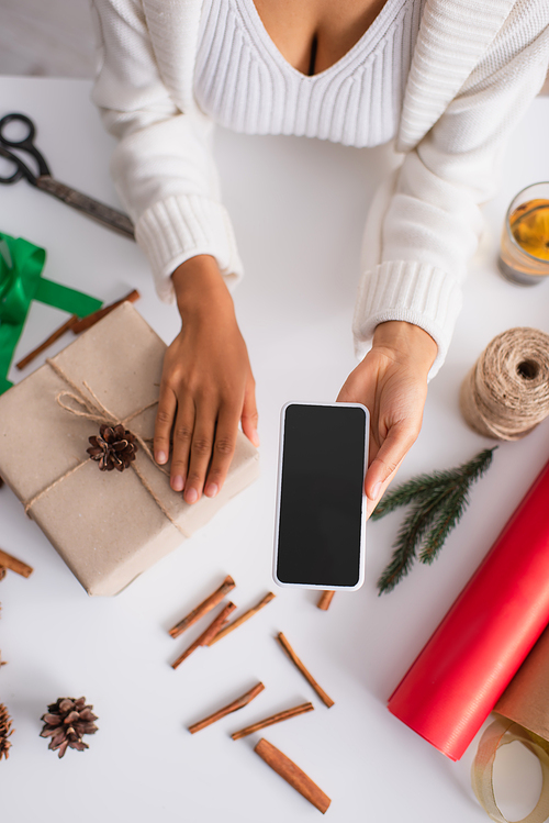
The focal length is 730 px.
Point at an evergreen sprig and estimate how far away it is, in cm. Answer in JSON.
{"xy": [427, 514], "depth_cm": 74.0}
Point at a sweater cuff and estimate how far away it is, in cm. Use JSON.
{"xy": [407, 303], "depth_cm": 70.0}
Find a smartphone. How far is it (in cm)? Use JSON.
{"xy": [322, 496], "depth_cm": 59.1}
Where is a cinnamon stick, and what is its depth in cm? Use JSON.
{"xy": [273, 720], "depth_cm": 71.2}
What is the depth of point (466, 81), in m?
0.68
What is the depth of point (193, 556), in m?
0.75
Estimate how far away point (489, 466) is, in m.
0.76
